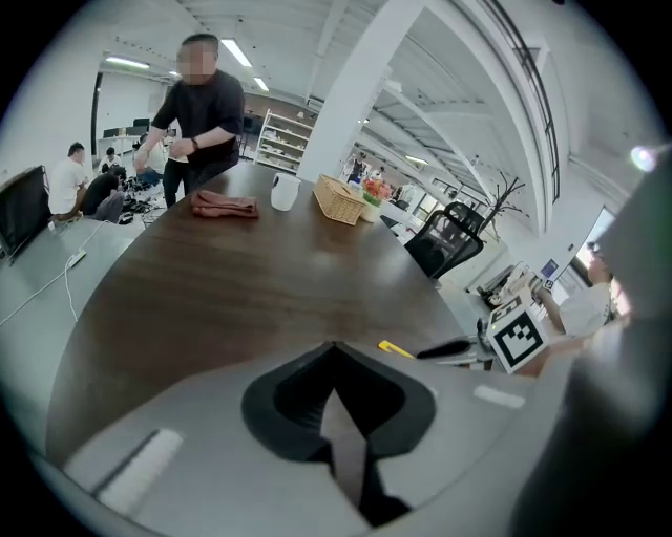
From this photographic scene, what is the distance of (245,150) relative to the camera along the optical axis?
13.377ft

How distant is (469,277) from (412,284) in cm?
487.6

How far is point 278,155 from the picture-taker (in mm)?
4279

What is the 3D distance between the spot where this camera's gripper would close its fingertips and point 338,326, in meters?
0.134

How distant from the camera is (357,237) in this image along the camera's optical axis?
0.511 m

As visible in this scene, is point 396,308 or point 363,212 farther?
point 363,212

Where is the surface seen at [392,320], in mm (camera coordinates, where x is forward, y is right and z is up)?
(296, 119, -105)

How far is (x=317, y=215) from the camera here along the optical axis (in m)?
0.513

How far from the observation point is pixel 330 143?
2.644 ft

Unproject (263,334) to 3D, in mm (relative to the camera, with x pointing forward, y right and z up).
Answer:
(183, -88, -84)

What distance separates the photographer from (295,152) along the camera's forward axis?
4.392m

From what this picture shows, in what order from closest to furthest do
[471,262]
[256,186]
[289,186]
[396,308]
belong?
[396,308], [289,186], [256,186], [471,262]

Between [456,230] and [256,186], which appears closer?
[256,186]

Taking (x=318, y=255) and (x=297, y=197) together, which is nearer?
(x=318, y=255)

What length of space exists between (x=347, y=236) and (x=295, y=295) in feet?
0.967

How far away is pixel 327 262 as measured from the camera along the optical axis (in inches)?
13.59

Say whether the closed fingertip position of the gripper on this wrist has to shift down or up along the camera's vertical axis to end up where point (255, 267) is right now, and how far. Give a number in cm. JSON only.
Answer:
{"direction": "up", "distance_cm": 5.3}

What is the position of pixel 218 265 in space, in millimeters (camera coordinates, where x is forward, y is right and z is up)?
(222, -181, 3)

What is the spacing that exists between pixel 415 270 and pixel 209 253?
58.6cm

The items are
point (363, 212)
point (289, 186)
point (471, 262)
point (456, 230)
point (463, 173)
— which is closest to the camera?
point (289, 186)

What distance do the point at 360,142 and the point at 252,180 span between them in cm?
80.1

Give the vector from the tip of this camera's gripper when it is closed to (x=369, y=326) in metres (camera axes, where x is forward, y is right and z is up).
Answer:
(0.151, 0.055, -0.049)

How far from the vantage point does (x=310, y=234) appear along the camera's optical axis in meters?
0.404

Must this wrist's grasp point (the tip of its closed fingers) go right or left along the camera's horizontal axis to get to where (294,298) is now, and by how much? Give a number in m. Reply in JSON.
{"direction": "left", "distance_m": 0.068}

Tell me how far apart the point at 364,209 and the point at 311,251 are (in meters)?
0.432

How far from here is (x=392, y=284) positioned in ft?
1.282

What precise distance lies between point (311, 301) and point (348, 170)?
5.111 ft
